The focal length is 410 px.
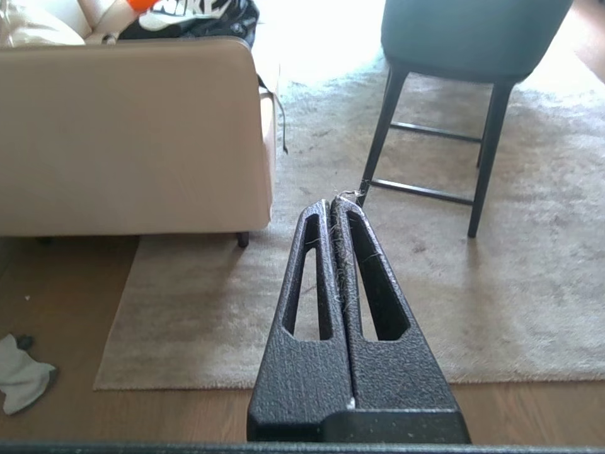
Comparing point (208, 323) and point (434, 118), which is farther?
point (434, 118)

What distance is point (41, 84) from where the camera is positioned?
2.620 feet

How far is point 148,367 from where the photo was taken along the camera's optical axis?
1.023 meters

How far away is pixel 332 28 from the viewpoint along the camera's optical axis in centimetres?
235.3

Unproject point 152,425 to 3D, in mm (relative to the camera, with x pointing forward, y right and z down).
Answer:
(938, -350, 464)

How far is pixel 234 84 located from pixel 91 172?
43.0 cm

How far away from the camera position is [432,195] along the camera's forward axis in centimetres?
125.6

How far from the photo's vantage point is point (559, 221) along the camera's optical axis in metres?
1.337

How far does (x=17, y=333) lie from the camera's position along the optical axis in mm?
1096

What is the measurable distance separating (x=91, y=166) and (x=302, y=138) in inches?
34.69

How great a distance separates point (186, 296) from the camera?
1.159 m

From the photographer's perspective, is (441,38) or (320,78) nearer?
(441,38)

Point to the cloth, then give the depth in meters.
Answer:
(13,372), 0.996 meters

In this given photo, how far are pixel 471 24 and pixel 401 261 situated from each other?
2.135ft

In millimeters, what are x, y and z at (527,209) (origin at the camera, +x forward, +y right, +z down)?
(1373, 759, -58)

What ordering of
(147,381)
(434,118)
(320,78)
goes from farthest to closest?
(320,78)
(434,118)
(147,381)

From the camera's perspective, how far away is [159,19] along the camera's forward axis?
3.770 ft

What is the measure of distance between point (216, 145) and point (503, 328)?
87.6 centimetres
